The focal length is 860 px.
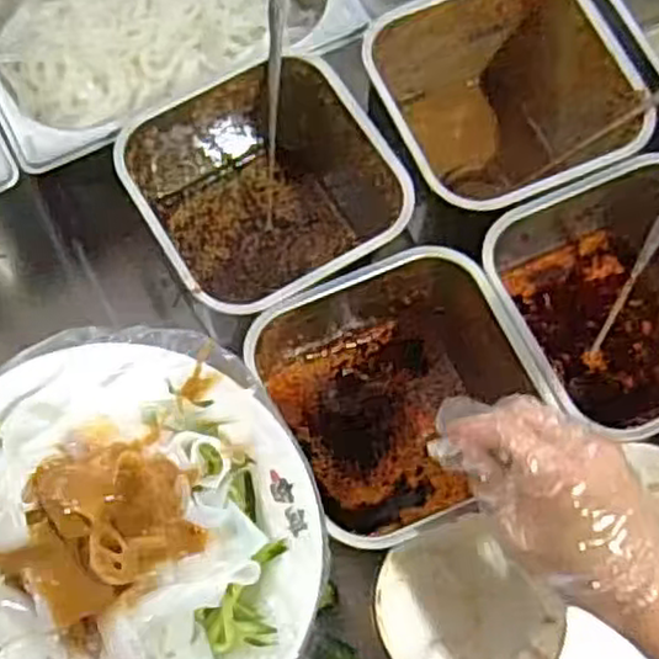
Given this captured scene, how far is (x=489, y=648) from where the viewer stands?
21.47 inches

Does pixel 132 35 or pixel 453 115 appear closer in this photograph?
pixel 132 35

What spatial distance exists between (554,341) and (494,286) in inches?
4.59

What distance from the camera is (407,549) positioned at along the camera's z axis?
56.4 centimetres

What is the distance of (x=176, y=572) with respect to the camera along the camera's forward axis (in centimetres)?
35.1

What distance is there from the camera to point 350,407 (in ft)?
1.97

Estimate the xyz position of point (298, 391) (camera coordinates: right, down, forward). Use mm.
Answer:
(-23, 44, 597)

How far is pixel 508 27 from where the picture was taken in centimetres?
67.6

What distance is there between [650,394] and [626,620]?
239mm

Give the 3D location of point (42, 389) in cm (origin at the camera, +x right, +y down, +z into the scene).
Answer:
(-13.8, 2.9, 39.8)

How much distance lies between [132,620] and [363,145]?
36.4cm

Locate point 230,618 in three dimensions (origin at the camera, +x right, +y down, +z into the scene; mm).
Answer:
(-45, 133, 378)

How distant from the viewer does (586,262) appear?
0.66 metres

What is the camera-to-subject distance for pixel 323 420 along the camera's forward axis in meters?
0.59

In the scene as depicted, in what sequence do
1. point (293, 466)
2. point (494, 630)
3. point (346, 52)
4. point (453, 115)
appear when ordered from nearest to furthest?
point (293, 466)
point (494, 630)
point (346, 52)
point (453, 115)

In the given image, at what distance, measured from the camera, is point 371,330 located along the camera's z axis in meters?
0.62

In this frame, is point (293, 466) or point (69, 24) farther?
point (69, 24)

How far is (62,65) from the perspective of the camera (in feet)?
2.05

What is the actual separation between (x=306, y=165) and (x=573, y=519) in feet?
1.17

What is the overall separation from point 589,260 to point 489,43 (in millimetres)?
177

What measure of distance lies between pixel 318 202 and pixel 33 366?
316 millimetres

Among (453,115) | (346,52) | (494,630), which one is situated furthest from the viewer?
(453,115)

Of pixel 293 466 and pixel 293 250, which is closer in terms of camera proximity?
pixel 293 466
